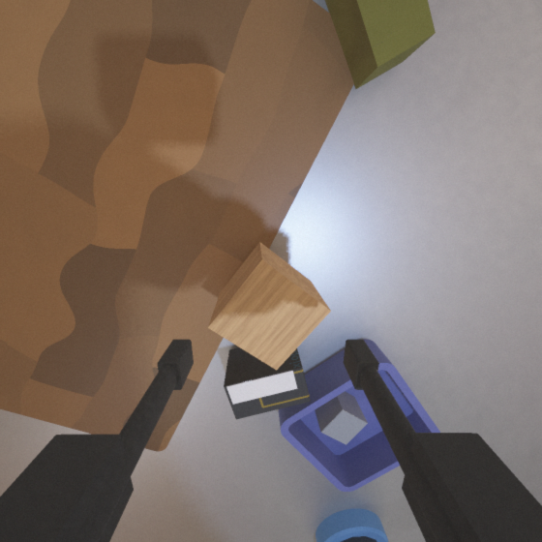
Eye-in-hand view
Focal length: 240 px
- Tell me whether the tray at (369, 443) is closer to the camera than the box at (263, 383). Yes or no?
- No.
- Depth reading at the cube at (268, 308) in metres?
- Approx. 0.150 metres.
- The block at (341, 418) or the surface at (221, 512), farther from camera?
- The surface at (221, 512).
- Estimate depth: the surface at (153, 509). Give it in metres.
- Approx. 0.281 metres.
